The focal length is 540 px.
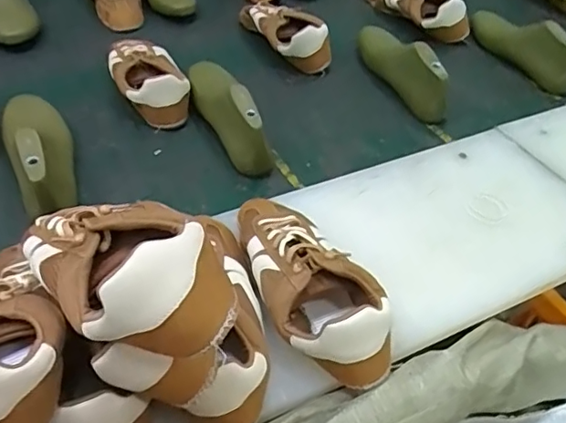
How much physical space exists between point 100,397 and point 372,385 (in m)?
0.23

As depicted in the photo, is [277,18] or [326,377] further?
[277,18]

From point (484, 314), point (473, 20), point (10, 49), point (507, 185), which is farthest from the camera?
point (473, 20)

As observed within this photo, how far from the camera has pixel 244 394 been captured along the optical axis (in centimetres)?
43.8

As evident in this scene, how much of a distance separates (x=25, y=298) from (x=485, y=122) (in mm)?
743

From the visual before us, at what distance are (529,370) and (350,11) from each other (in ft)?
2.81

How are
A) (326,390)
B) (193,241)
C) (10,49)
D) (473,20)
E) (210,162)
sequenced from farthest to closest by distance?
1. (473,20)
2. (10,49)
3. (210,162)
4. (326,390)
5. (193,241)

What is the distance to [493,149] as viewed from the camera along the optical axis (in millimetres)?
766

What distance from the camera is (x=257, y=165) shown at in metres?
0.75

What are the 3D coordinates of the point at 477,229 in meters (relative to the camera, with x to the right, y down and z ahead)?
(0.230, 0.021, 0.642)

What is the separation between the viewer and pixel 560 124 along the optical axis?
834 millimetres

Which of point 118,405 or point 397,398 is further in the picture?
point 397,398

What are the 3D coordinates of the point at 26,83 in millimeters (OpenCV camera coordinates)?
(-439, -219, 930)

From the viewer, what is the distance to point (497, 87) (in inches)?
38.03

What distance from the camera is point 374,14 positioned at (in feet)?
3.83

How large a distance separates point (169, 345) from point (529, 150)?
64.3cm

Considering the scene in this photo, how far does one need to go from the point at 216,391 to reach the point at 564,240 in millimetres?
455

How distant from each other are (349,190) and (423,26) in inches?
20.99

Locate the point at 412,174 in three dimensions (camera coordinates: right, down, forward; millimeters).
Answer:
(170, -49, 716)

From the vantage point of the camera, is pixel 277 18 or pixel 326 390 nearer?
pixel 326 390

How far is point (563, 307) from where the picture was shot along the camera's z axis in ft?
2.21

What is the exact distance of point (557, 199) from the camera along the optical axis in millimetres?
693

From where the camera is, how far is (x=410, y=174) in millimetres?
717
